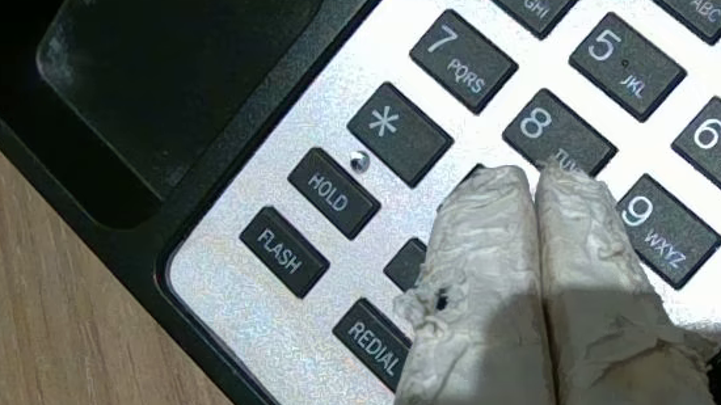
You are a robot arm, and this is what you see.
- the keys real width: 1 cm.
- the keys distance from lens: 13 cm.
